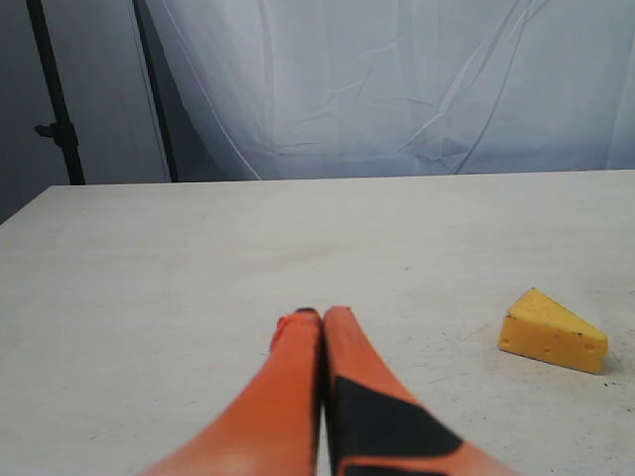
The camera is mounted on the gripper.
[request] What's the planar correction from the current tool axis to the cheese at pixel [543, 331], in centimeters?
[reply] Right: 16.3cm, then down: 13.2cm.
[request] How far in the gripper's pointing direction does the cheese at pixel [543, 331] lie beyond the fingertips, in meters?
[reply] About 0.204m.
